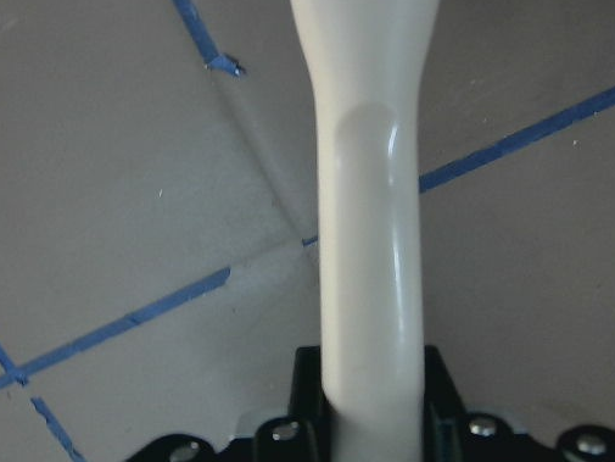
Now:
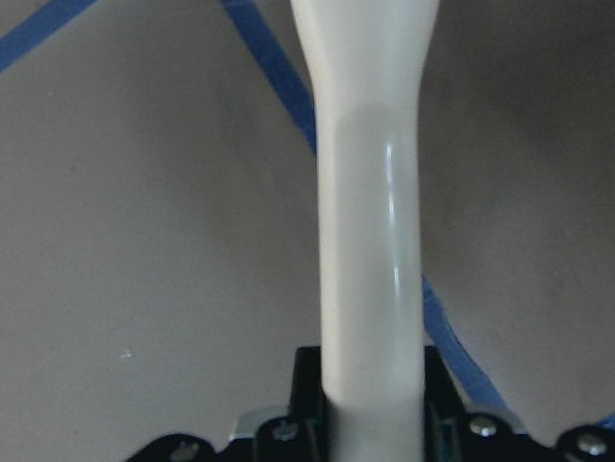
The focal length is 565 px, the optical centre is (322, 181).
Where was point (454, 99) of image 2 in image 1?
out of view
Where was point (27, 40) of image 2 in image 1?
out of view
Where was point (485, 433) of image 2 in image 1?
on the gripper
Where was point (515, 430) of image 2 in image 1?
on the gripper
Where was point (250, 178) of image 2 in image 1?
out of view
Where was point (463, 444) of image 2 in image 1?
on the gripper
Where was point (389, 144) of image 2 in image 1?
moved
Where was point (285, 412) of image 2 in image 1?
on the gripper
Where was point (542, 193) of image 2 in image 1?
out of view
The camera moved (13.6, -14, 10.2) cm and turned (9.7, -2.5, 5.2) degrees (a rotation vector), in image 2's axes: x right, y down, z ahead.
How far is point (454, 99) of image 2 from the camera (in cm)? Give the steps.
Match in image 1: out of view, so can't triangulate
Depth ≈ 19.7 cm
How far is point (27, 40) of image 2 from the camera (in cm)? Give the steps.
Match in image 1: out of view, so can't triangulate
Depth ≈ 21.1 cm
